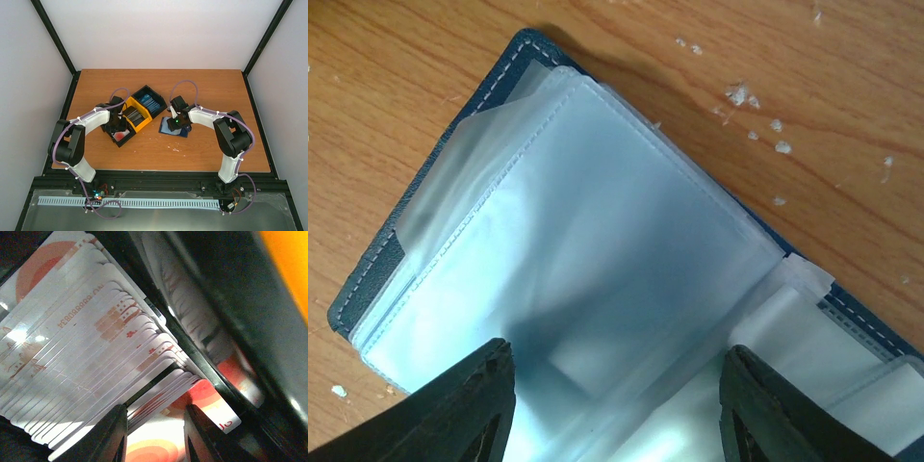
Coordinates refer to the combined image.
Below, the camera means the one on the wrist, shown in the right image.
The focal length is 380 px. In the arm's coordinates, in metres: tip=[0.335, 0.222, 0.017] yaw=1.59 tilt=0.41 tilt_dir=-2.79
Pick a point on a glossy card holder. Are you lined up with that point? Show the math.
Glossy card holder: pixel (597, 241)
Going straight down, the gripper lands at: (622, 354)
Offset right in the picture ≈ -0.005 m
Offset up in the picture ≈ 0.029 m
Picture right, in the arm's axes = (cos(yaw), sin(yaw)) = (cos(1.59), sin(1.59)) = (-0.019, 1.000)
Picture up, in the arm's axes = (-sin(yaw), cos(yaw)) = (-1.000, -0.019)
Move = offset right × picture right + offset up × picture up = -0.005 × (-0.019, 1.000) + 0.029 × (-1.000, -0.019) = (-0.029, -0.006) m
New position = tip + move = (0.335, 0.222) + (-0.029, -0.006) = (0.306, 0.216) m
Distance to move = √((-0.029)² + (-0.006)²) = 0.030 m
Lined up (within 0.02 m)? 0.030 ≥ 0.02, so no
